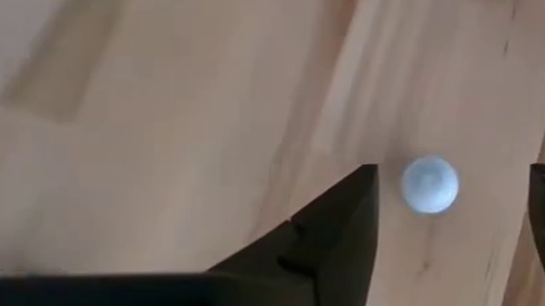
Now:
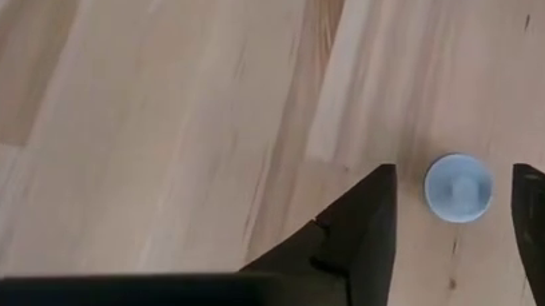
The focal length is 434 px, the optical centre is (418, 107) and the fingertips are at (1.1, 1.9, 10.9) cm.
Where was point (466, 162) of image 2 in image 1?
[441, 164]
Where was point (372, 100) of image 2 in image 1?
[369, 106]
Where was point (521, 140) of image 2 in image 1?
[492, 149]
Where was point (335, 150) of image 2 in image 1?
[336, 145]
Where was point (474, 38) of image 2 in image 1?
[459, 59]
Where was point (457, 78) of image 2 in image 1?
[442, 92]
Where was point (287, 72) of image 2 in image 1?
[297, 79]
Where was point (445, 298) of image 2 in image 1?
[418, 279]
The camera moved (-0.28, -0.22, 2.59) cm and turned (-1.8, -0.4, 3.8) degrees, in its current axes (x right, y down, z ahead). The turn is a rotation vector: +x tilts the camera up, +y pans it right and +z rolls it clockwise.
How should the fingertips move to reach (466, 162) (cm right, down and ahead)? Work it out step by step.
In image 1: (441, 164)
Lens distortion: small
Corrected for the turn = (441, 164) rotated by (1.8, 0.4, -3.8) degrees = (447, 148)
Disparity in x = 447 - 466 = -19 px
Pixels from centre = 447 - 418 = 29 px
Depth = (focal length · move right - pixels from centre · move ahead) / disparity = (434 · (-0.28) - 29 · 2.59) / (-19) = (-121.52 - 75.11) / (-19) = -196.63 / (-19) = 10.3 cm
Right of the camera = (x - centre x) · depth / focal length = (466 - 418) · 10.3 / 434 = 1.1 cm
Down from the camera = (y - centre y) · depth / focal length = (162 - 107) · 10.3 / 434 = 1.3 cm
From the fingertips = (right, down, depth) - fingertips = (1.1, 1.3, 10.3) - (1.1, 1.9, 10.9) = (0.0, -0.6, -0.6) cm
If I closed now, would that point be between the fingertips? yes
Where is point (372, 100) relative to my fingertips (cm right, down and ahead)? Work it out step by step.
In image 1: (369, 106)
Lens distortion: small
Corrected for the turn = (369, 106) rotated by (1.8, 0.4, -3.8) degrees = (372, 96)
Disparity in y = 96 - 100 = -4 px, too small to triangulate
Depth by eye ≈ 14.8 cm
Right of the camera = (x - centre x) · depth / focal length = (372 - 418) · 14.8 / 434 = -1.6 cm
Down from the camera = (y - centre y) · depth / focal length = (100 - 107) · 14.8 / 434 = -0.2 cm
From the fingertips = (right, down, depth) - fingertips = (-1.6, -0.2, 14.8) - (1.1, 1.9, 10.9) = (-2.7, -2.1, 3.9) cm
If I closed now, would that point be between the fingertips? no
